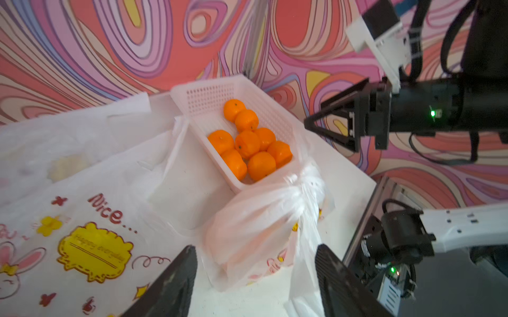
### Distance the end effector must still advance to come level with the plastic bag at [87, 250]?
about 137 mm

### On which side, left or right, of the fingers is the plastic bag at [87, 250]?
left

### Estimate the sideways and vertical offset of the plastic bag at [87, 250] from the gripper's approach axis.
left 283 mm and down 180 mm

